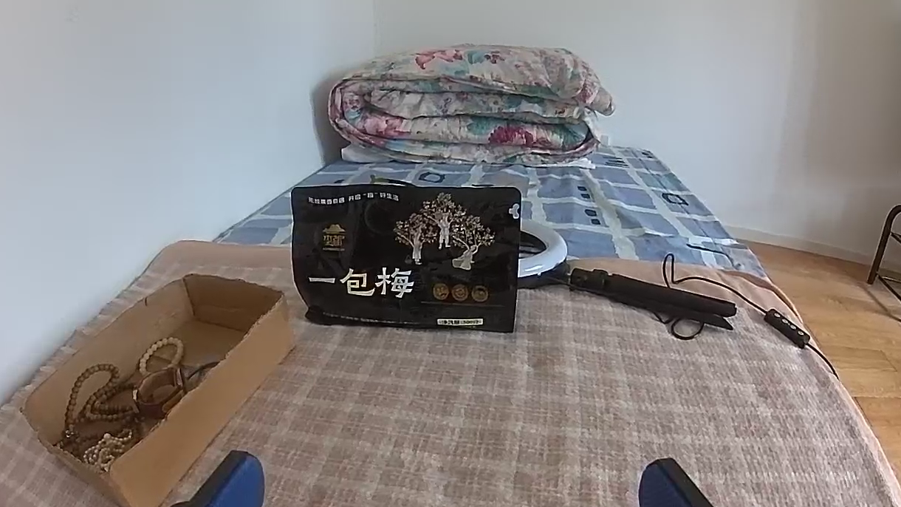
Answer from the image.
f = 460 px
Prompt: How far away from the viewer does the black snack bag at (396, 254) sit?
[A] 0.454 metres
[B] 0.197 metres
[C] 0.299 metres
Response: A

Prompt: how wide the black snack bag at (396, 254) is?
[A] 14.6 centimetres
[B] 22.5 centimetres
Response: A

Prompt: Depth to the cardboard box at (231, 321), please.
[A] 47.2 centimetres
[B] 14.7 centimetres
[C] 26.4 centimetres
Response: A

